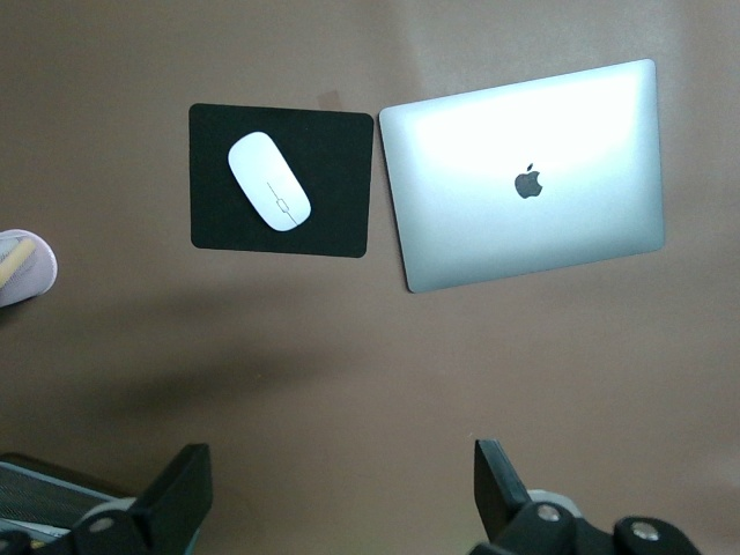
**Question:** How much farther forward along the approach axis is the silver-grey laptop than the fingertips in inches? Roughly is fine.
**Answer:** roughly 14 inches

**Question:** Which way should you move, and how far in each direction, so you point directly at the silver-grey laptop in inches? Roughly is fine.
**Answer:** 7 inches to the right, then 6 inches up

